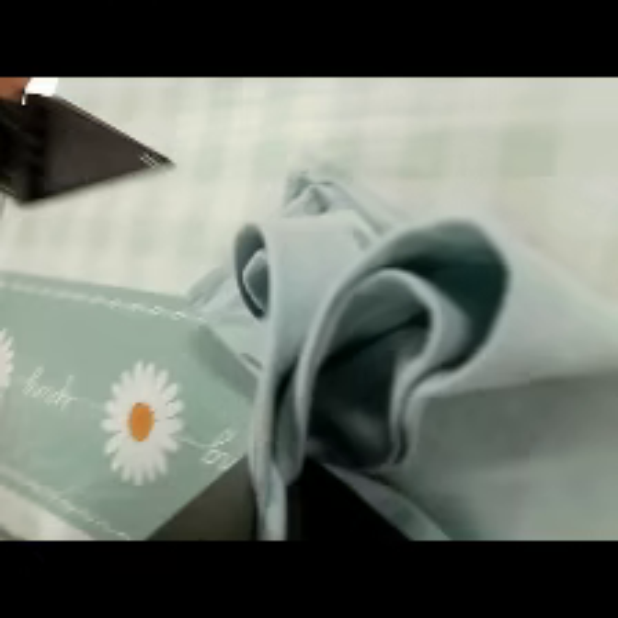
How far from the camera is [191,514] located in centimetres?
14.1

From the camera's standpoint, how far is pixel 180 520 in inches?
5.45

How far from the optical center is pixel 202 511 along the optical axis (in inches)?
5.68
